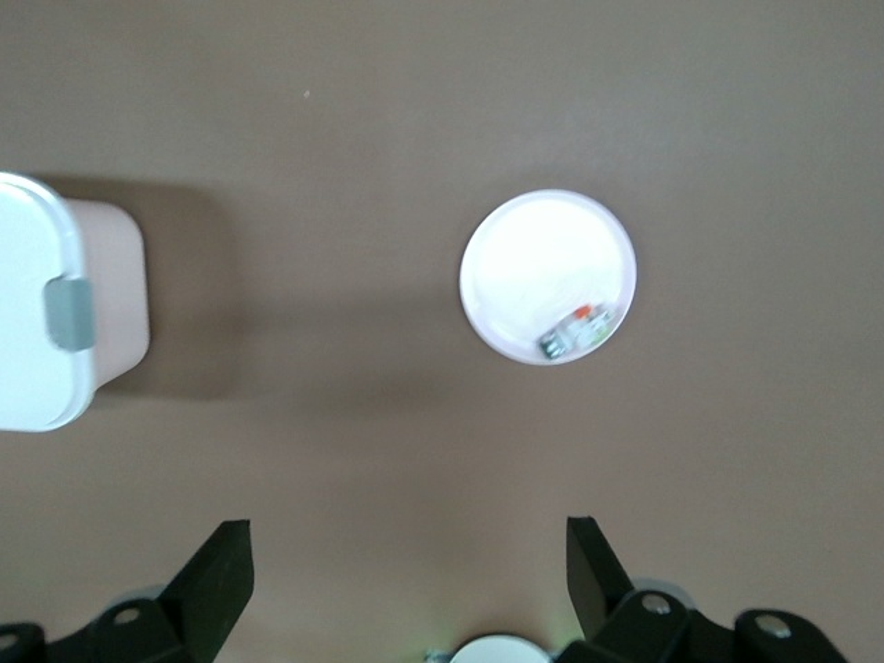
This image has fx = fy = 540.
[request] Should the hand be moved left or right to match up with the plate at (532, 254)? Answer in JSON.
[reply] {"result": "right"}
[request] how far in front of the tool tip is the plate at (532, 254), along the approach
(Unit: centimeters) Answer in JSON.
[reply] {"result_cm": 42.6}
